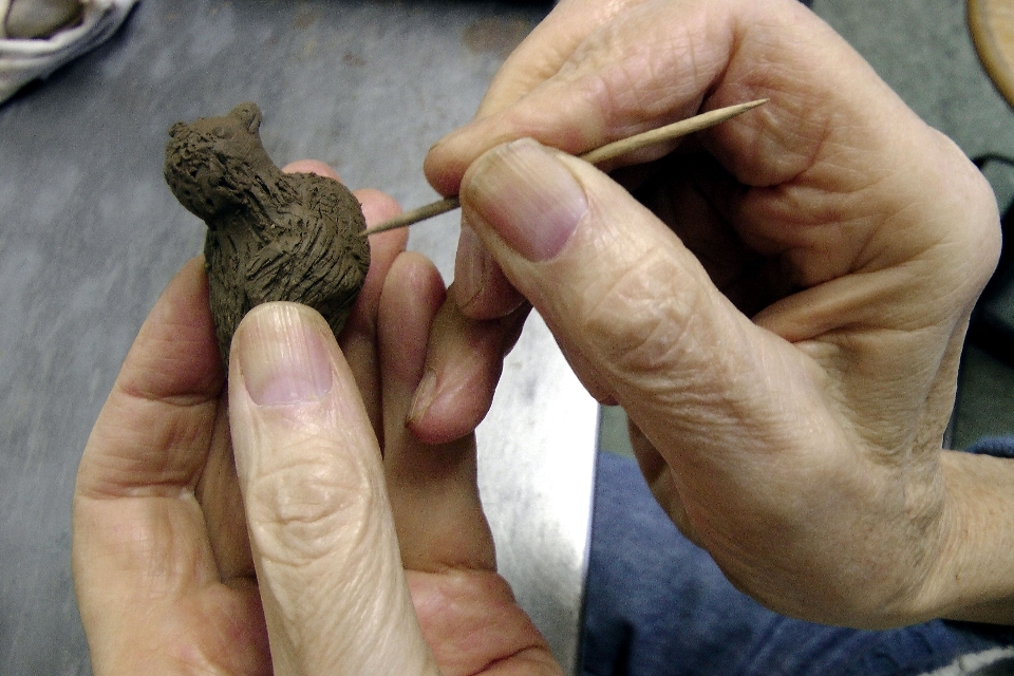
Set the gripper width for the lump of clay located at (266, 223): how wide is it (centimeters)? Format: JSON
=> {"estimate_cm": 2.5}
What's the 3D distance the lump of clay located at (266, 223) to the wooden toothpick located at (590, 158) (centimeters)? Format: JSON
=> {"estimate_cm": 5.7}
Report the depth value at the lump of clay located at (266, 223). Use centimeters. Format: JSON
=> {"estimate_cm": 14.9}
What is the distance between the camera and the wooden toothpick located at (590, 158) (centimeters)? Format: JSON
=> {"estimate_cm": 13.2}
